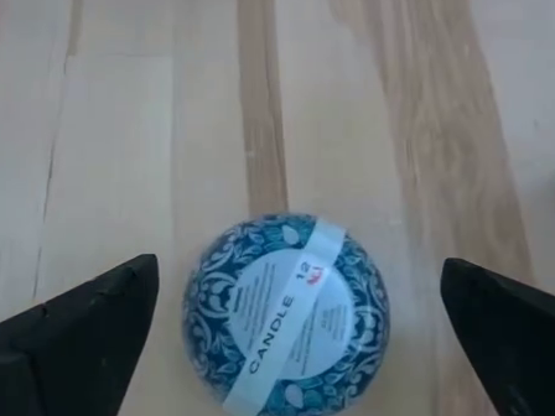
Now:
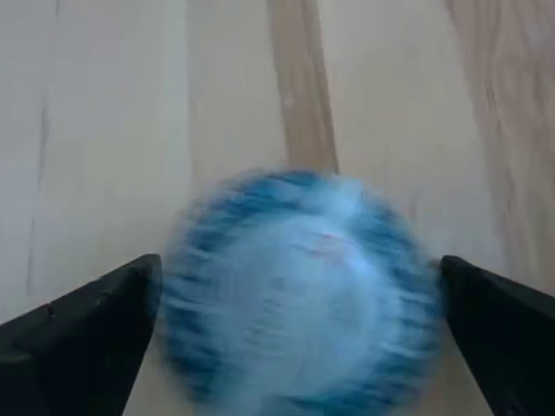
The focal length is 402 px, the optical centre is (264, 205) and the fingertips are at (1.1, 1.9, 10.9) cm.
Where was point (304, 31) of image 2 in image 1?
[267, 97]
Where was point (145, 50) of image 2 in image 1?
[137, 107]
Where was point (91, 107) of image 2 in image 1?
[90, 151]
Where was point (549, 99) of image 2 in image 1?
[454, 159]
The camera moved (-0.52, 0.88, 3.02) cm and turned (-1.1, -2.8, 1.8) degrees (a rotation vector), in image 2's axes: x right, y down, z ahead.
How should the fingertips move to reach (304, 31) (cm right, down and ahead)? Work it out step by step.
Same point in image 1: (267, 97)
Lens distortion: small
Corrected for the turn = (267, 97) rotated by (1.1, 2.8, -1.8) degrees = (283, 88)
Parallax in y = 88 - 31 = 57 px
Pixels from centre = 88 - 205 = -117 px
Depth = (focal length * move down - pixels from centre * move ahead) / parallax = (402 * 0.88 - (-117) * 3.02) / 57 = (353.76 - (-353.34)) / 57 = 707.1 / 57 = 12.4 cm
Right of the camera = (x - centre x) * depth / focal length = (304 - 264) * 12.4 / 402 = 1.2 cm
Down from the camera = (y - centre y) * depth / focal length = (31 - 205) * 12.4 / 402 = -5.4 cm
From the fingertips = (right, down, depth) - fingertips = (1.2, -5.4, 12.4) - (1.1, 1.9, 10.9) = (0.1, -7.3, 1.5) cm
Between the fingers? no
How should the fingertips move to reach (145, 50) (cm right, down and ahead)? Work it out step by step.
Same point in image 1: (137, 107)
Lens distortion: small
Corrected for the turn = (137, 107) rotated by (1.1, 2.8, -1.8) degrees = (155, 104)
Parallax in y = 104 - 50 = 54 px
Pixels from centre = 104 - 205 = -101 px
Depth = (focal length * move down - pixels from centre * move ahead) / parallax = (402 * 0.88 - (-101) * 3.02) / 54 = (353.76 - (-305.02)) / 54 = 658.78 / 54 = 12.2 cm
Right of the camera = (x - centre x) * depth / focal length = (145 - 264) * 12.2 / 402 = -3.6 cm
Down from the camera = (y - centre y) * depth / focal length = (50 - 205) * 12.2 / 402 = -4.7 cm
From the fingertips = (right, down, depth) - fingertips = (-3.6, -4.7, 12.2) - (1.1, 1.9, 10.9) = (-4.7, -6.6, 1.3) cm
Between the fingers? no
